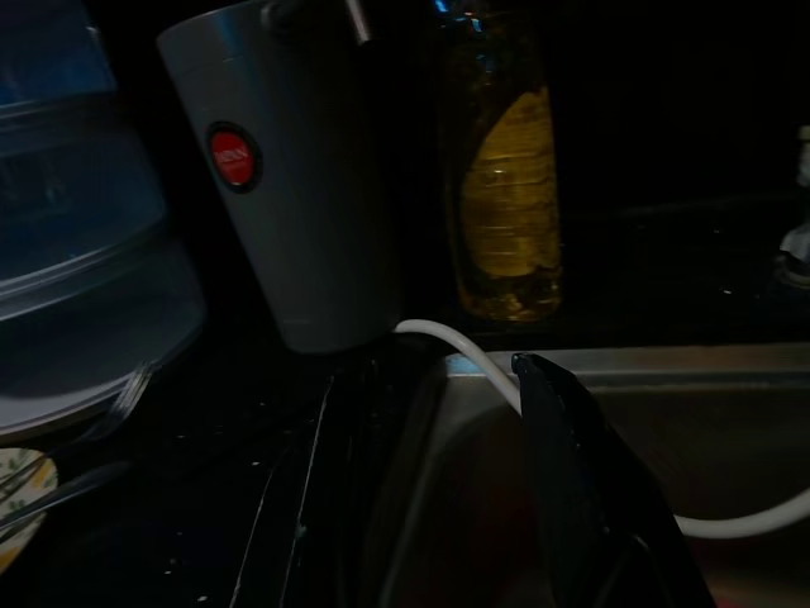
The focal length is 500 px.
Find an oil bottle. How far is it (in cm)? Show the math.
Position in the image: (496, 146)
Opposite edges: (443, 163), (554, 155)
Apparent size = √((554 − 443)² + (163 − 155)²) = 111 px
Actual size ≈ 7.8 cm
Depth = focal length × actual size ÷ apparent size = 500 × 7.8 ÷ 111 = 35.1 cm
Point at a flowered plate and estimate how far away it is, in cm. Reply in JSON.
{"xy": [15, 459], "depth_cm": 33.6}
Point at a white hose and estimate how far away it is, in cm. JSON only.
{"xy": [791, 512], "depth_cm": 30.5}
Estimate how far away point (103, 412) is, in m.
0.380
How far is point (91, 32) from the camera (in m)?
0.381
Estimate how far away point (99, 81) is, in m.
0.392
